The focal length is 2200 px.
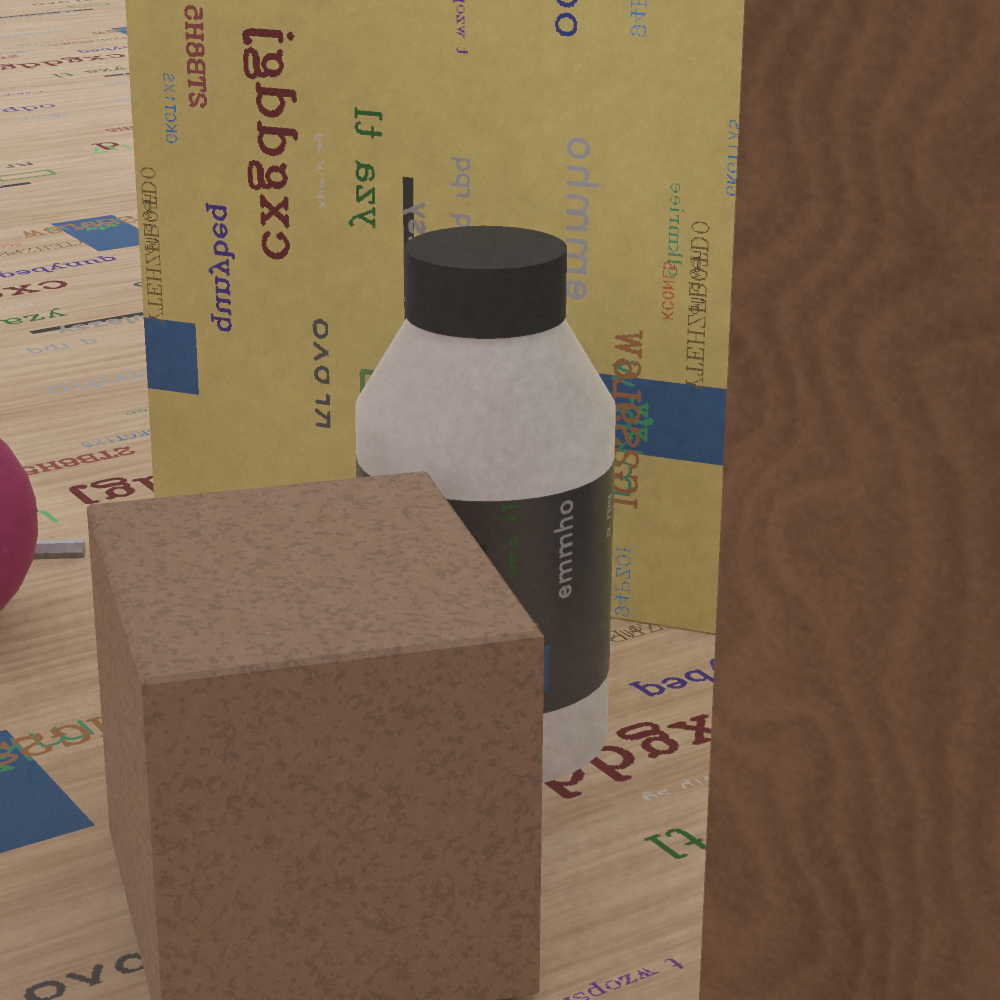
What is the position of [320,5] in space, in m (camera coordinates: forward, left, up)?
(0.465, 0.038, 0.104)

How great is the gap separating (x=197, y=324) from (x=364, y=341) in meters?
0.042

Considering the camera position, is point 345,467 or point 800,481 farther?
point 345,467

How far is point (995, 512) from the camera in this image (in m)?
0.240

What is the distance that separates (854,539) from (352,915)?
0.419 feet

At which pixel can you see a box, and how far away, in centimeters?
(319,744), 33.0 centimeters

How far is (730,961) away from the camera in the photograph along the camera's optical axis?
10.90 inches

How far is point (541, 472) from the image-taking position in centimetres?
39.9

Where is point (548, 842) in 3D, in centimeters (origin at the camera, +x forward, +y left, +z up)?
(40.3, -0.9, -6.3)

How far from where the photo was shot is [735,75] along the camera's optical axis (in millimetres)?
438

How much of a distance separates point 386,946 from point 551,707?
0.272 ft

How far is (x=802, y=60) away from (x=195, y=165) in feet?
0.905

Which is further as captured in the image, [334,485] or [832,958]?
[334,485]

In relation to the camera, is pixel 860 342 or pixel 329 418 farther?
pixel 329 418

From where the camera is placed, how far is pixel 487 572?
0.354 meters

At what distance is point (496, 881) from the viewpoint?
13.68 inches

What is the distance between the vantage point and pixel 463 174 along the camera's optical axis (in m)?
0.467

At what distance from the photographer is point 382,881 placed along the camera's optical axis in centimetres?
34.1
